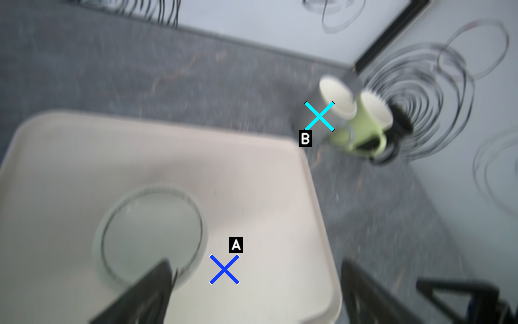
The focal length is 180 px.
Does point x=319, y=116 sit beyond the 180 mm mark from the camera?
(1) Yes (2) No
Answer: (1)
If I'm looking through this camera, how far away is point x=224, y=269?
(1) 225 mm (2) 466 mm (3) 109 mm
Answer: (1)
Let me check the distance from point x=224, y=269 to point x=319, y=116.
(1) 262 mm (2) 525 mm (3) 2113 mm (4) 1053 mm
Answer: (1)
